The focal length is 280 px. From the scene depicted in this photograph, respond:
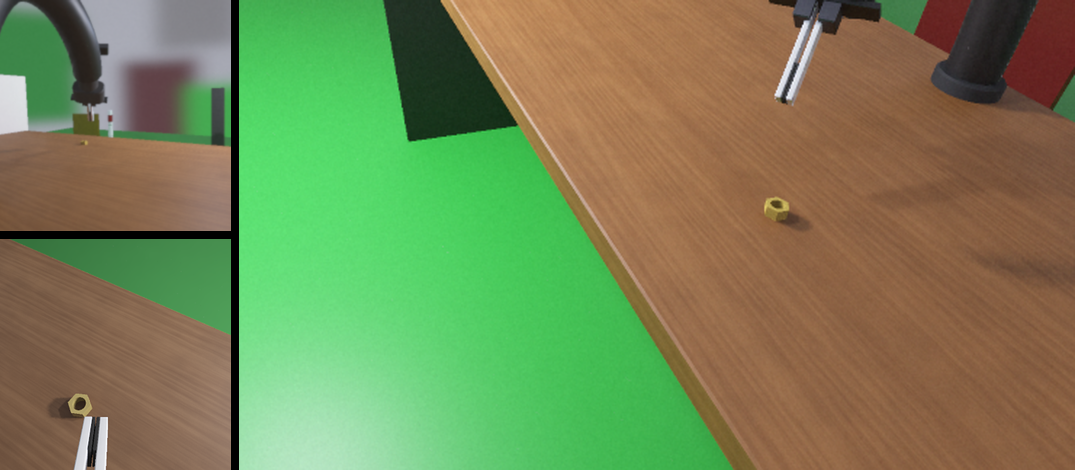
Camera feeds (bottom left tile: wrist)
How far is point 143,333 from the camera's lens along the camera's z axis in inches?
12.54

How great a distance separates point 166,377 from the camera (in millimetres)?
289

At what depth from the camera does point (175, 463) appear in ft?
0.818

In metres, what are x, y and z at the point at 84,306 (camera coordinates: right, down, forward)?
(-0.038, -0.058, 0.345)

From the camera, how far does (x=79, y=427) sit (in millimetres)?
273

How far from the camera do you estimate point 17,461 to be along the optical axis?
0.263m

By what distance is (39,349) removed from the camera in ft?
1.050

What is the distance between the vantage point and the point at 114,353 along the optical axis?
309 mm

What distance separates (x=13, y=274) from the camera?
15.13 inches

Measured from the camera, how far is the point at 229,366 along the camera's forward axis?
289mm

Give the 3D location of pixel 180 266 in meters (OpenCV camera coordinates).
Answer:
(0.305, -0.415, 1.307)
